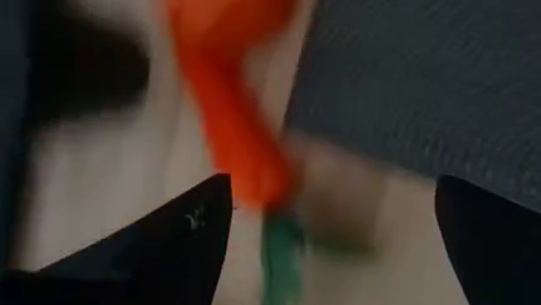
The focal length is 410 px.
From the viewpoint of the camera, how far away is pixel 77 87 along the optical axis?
0.746 ft

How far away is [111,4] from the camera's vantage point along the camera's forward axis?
0.969 ft

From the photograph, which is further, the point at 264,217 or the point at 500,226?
the point at 264,217

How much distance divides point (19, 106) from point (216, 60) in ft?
0.334

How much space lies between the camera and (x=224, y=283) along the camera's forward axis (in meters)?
0.274

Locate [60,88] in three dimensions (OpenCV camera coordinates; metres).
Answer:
(-0.108, -0.034, 0.218)

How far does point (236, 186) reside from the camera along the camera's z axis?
0.224 metres

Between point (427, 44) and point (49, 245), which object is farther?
point (49, 245)

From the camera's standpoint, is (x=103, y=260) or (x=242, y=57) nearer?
(x=103, y=260)

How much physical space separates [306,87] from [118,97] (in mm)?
121

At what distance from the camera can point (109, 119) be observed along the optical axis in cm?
27.6

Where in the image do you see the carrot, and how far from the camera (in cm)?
(236,136), 22.8 cm

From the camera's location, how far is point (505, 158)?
192 millimetres

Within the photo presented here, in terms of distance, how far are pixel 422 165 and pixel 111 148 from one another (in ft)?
0.720

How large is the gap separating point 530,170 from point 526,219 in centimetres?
13.5

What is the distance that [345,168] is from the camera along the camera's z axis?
0.229m

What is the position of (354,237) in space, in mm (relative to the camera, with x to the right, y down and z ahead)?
(48, 48, 231)

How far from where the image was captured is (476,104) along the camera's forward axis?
19.5 centimetres
